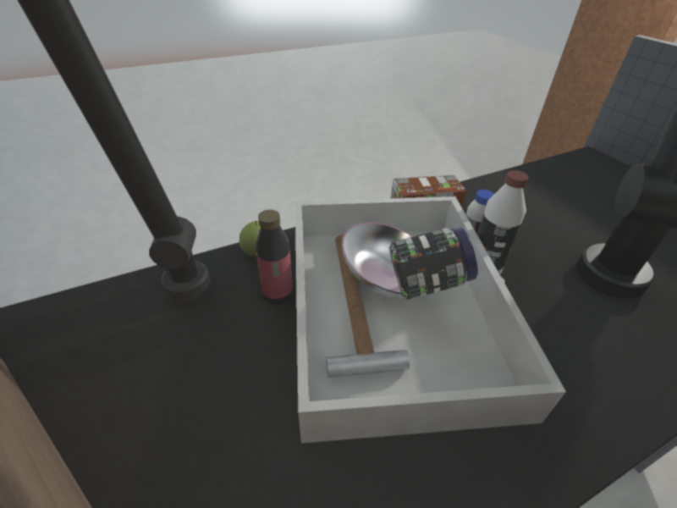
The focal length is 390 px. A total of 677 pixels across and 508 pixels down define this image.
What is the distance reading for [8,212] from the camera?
7.189 feet

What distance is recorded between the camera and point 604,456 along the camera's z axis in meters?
0.464

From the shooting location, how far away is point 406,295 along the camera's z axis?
1.768 feet

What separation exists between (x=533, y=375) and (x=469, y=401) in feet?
0.354

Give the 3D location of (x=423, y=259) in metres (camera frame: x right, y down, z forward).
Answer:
(0.112, 0.007, 0.518)

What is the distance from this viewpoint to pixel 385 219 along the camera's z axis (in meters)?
0.750

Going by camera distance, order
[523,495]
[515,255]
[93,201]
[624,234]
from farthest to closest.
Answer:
[93,201] → [515,255] → [624,234] → [523,495]

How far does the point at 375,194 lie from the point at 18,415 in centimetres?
215.1

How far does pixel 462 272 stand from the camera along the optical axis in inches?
20.42

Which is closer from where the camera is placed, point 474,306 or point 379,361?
point 379,361

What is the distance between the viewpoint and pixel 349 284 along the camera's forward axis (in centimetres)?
62.9

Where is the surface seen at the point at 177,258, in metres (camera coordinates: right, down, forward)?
(-0.233, 0.007, 0.570)

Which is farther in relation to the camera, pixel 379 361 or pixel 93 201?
pixel 93 201

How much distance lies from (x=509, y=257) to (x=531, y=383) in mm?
293

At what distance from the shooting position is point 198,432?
47.7cm

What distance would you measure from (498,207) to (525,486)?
0.372m

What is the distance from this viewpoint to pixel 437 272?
518 mm
